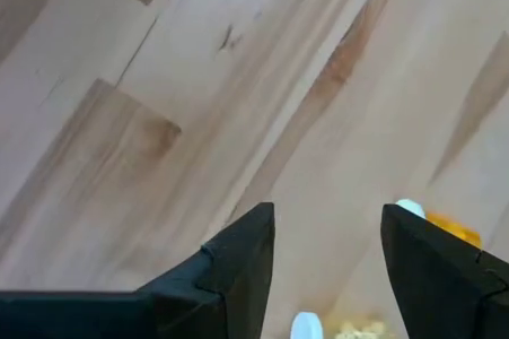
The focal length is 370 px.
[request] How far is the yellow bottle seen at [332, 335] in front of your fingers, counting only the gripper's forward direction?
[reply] 0.082m
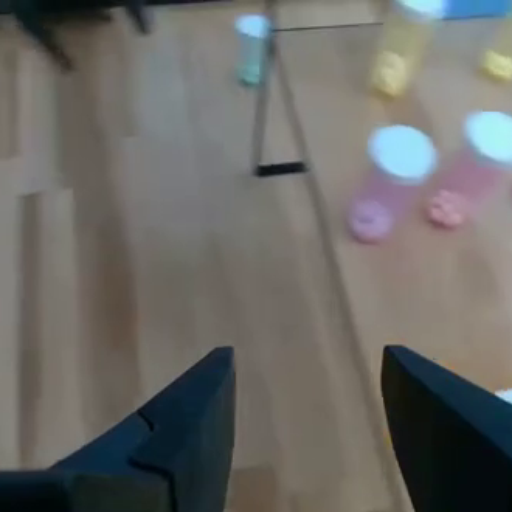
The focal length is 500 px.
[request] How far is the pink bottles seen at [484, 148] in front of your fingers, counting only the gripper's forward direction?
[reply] 0.120m
